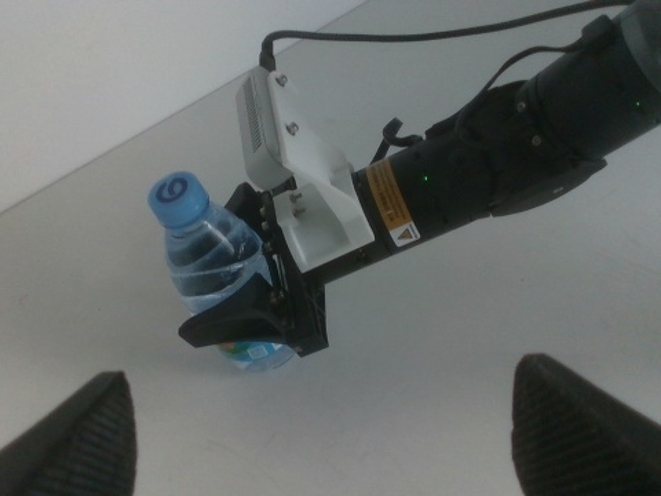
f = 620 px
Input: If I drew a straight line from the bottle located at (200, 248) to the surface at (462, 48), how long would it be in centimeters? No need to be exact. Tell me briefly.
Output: Straight line: 46 cm.
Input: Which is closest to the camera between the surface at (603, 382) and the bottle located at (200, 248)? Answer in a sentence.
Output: The bottle located at (200, 248) is nearer the lens.
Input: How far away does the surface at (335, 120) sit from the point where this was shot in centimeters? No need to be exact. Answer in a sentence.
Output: That's 64 cm.
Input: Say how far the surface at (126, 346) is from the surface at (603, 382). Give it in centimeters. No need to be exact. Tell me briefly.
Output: ~35 cm
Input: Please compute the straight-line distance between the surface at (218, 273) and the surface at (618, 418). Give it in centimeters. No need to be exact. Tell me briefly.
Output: Roughly 30 cm in a straight line.
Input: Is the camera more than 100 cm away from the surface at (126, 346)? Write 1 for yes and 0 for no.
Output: 0
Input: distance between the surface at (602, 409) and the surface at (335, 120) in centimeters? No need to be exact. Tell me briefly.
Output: Around 57 cm.
